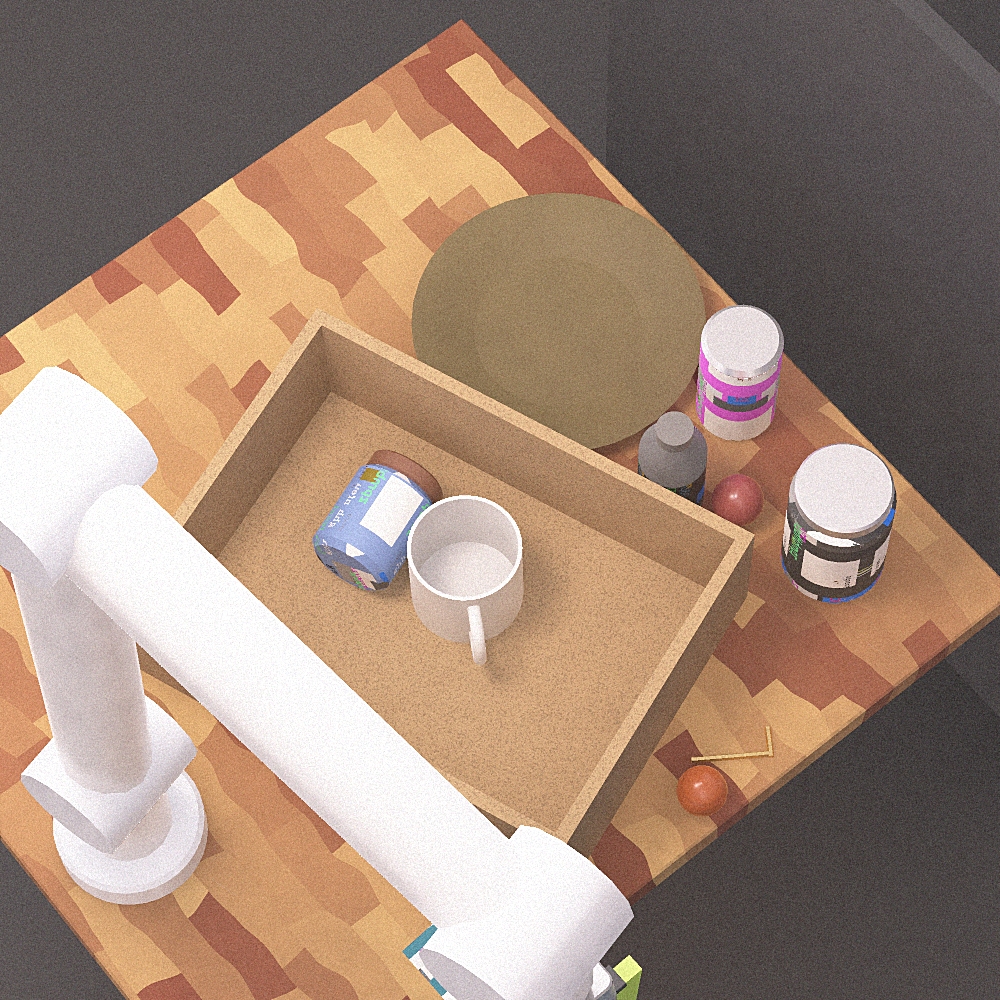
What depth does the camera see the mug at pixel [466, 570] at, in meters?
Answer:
2.69 m
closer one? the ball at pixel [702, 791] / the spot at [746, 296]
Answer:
the ball at pixel [702, 791]
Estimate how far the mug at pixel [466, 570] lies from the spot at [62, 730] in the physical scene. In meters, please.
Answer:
0.48 m
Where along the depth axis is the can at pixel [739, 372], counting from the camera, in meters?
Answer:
2.63 m
